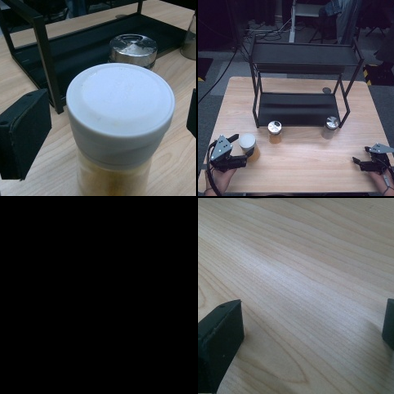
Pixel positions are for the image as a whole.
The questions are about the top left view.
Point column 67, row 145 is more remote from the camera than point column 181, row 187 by 0.04 m.
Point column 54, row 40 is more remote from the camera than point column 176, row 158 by 0.22 m.
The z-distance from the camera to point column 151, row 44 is 0.21 m.
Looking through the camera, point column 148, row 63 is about 0.20 m away.
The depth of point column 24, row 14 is 0.20 m.
